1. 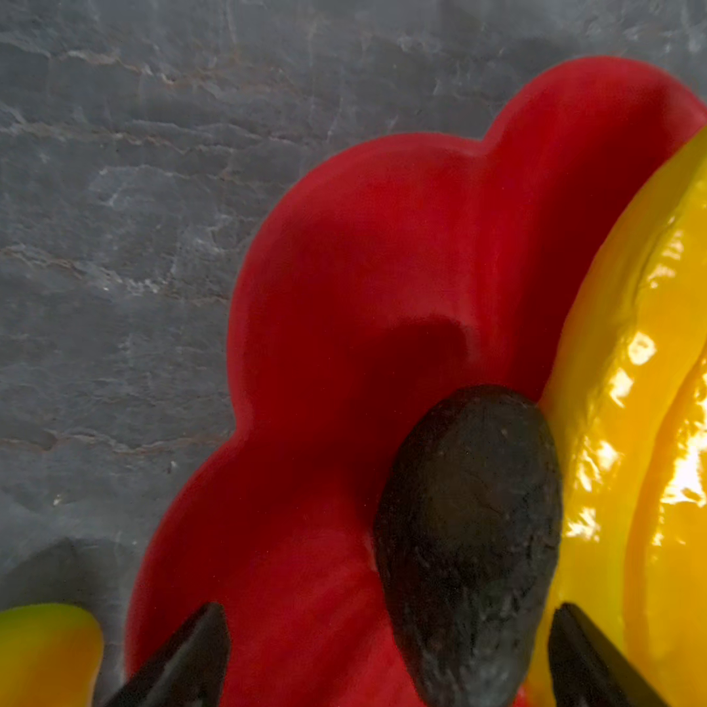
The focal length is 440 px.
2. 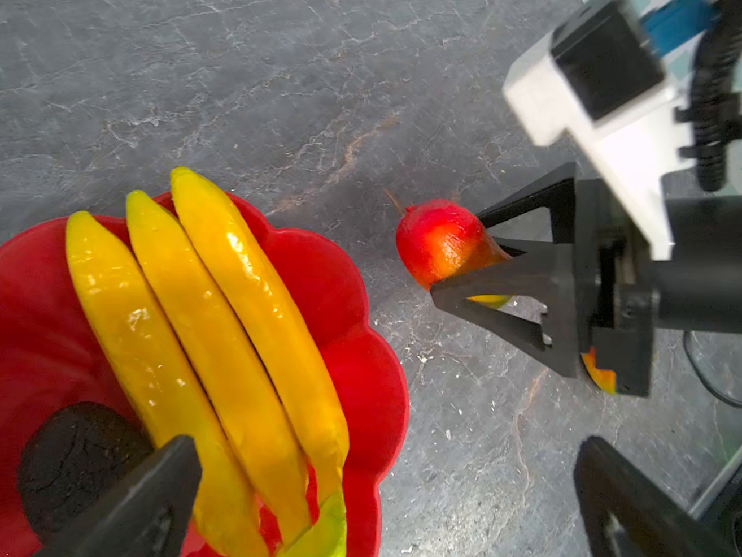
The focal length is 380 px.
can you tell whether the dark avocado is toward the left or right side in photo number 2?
Left.
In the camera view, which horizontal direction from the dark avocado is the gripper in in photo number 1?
Left.
